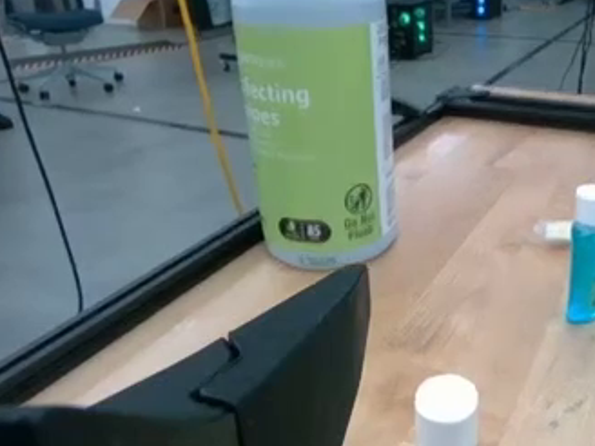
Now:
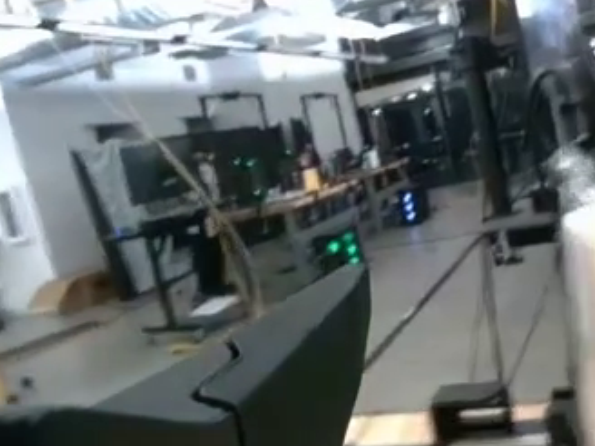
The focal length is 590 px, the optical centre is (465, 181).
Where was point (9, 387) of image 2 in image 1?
[105, 77]
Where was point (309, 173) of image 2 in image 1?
out of view
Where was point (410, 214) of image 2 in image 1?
[481, 8]
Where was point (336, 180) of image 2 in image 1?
out of view
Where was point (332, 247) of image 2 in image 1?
[404, 18]
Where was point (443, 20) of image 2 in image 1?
out of view
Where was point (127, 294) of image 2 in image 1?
[203, 24]
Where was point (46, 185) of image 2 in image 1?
out of view
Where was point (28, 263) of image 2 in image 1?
out of view
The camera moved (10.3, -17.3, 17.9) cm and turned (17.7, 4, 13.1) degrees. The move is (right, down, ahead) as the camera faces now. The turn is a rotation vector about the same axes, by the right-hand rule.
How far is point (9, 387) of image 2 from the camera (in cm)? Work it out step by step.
Match in image 1: (105, 77)
Lens distortion: too large to triangulate
Depth ≈ 388.7 cm
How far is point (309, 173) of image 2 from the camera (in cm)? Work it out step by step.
Match in image 1: out of view, so can't triangulate
Depth ≈ 517.9 cm
